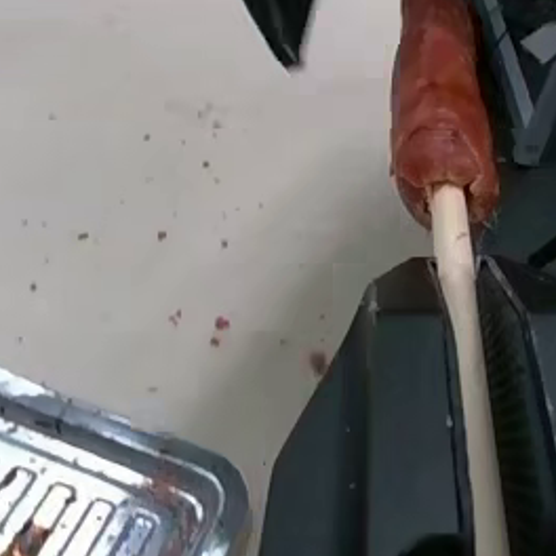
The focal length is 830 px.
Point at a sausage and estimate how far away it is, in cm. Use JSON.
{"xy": [439, 123], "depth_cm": 12.6}
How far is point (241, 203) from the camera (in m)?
0.35
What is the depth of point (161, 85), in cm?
40.4
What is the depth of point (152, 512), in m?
0.24
